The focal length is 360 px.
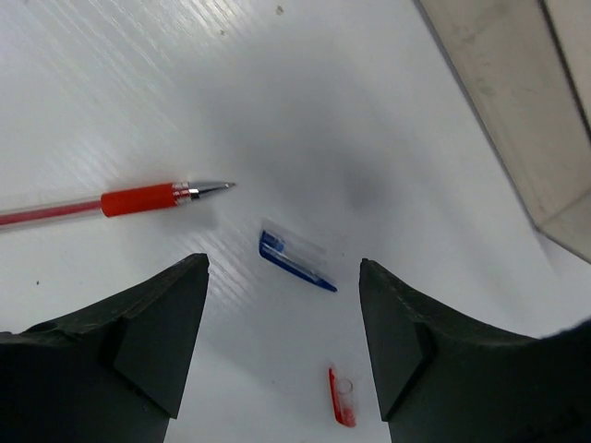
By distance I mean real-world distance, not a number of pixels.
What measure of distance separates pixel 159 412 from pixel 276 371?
0.117 meters

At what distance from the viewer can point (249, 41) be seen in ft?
0.456

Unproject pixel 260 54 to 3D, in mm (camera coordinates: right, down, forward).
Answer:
(-14, -67, 141)

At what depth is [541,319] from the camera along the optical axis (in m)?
0.220

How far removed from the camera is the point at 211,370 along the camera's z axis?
0.202 m

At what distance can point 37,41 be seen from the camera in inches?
5.13

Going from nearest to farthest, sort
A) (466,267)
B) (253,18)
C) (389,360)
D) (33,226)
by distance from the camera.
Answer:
(389,360), (253,18), (33,226), (466,267)

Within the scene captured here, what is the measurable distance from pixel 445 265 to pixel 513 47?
0.106 meters

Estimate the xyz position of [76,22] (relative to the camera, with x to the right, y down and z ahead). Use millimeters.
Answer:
(-79, -73, 129)

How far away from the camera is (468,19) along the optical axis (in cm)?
14.5

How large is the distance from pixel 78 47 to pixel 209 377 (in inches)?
6.71

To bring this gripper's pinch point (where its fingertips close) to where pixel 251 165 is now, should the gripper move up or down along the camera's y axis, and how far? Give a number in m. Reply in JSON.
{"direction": "up", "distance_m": 0.042}

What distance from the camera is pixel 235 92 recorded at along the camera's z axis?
0.146 m

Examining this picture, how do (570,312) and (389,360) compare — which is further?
(570,312)

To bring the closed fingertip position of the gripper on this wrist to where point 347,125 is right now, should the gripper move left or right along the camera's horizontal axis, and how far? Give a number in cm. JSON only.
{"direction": "right", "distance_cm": 2.9}

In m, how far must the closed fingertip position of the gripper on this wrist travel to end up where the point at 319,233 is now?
0.034

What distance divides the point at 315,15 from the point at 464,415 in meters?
0.138

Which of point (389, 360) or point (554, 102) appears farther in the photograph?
point (554, 102)

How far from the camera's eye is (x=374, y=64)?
148 millimetres

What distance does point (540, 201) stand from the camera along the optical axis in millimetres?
183

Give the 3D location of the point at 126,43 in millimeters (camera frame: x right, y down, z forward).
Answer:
(-63, -68, 134)

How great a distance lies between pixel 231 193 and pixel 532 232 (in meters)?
0.160

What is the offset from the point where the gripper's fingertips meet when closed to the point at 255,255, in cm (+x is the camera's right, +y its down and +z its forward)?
(-1.3, -0.2, 2.7)

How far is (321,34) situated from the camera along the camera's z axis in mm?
141

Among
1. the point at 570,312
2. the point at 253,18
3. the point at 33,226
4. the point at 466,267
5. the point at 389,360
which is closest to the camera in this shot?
the point at 389,360

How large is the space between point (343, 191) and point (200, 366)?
124mm
